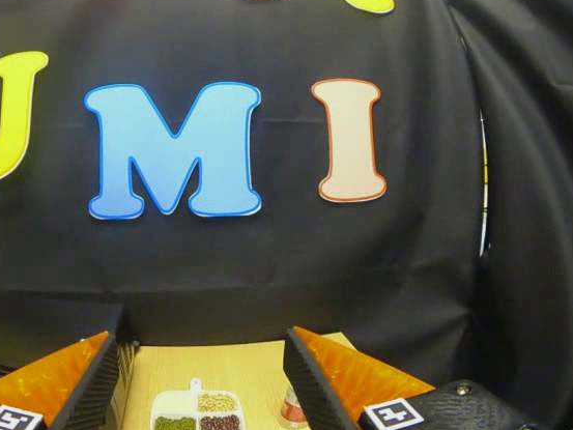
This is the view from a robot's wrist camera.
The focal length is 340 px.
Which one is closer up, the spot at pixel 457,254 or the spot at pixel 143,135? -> The spot at pixel 143,135.
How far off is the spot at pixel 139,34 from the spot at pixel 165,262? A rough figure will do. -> 0.53 m.
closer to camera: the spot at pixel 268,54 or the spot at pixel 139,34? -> The spot at pixel 139,34.
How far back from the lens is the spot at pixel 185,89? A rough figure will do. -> 0.57 m.
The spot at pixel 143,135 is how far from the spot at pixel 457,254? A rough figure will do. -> 0.83 m.
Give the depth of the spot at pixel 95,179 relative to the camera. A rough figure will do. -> 0.54 m.
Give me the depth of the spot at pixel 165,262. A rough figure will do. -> 0.61 m.
